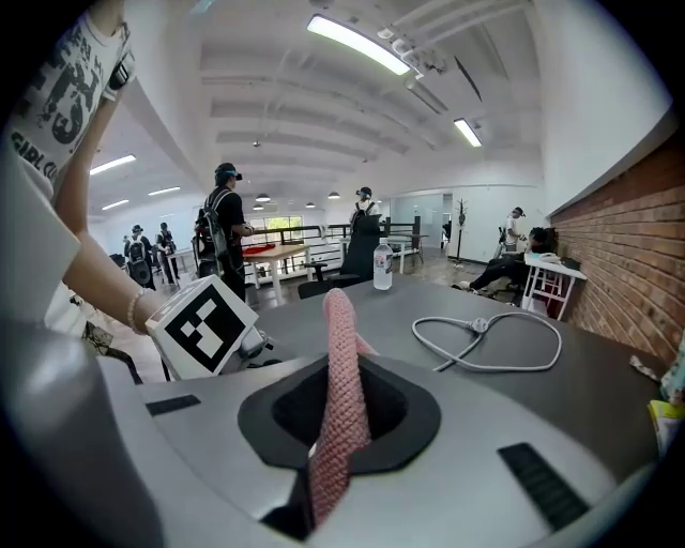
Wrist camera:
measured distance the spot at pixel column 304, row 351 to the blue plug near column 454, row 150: not in frame
camera-to-pink cloth distance: 0.09 m
